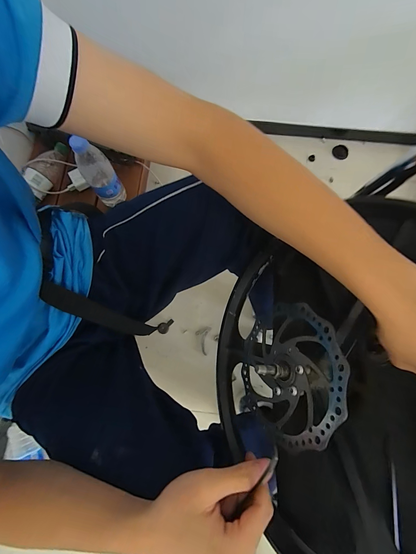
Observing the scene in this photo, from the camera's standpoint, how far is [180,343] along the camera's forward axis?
0.79 meters

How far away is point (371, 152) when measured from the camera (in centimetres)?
96.7

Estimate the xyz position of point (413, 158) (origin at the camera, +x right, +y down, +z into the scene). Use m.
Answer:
(0.222, -0.128, 0.294)

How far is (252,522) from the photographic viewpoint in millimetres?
220

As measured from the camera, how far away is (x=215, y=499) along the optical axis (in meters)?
0.23

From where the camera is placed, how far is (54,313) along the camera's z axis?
405 mm

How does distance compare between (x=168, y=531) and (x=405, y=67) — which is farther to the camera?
(x=405, y=67)

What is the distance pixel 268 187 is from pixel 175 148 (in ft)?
0.30

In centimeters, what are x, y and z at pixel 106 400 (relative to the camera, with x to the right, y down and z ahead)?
(-16.1, 19.6, 43.1)

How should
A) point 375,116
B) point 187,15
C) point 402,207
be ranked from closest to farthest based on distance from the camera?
point 402,207
point 187,15
point 375,116

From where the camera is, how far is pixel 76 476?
0.31 metres

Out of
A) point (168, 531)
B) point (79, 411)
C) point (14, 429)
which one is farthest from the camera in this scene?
point (14, 429)

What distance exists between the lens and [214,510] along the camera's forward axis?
229mm

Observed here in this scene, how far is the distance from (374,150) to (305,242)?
0.96 metres

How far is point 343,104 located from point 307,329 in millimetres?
863

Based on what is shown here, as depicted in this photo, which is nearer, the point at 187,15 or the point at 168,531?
the point at 168,531

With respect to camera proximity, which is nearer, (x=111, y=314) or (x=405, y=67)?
(x=111, y=314)

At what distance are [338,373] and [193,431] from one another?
0.28 meters

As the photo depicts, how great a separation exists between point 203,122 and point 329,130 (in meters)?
0.87

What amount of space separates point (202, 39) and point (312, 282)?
0.59m

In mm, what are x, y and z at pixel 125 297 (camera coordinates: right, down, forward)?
(-144, 36, 475)

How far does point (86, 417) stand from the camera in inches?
16.24

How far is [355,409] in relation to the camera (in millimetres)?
296
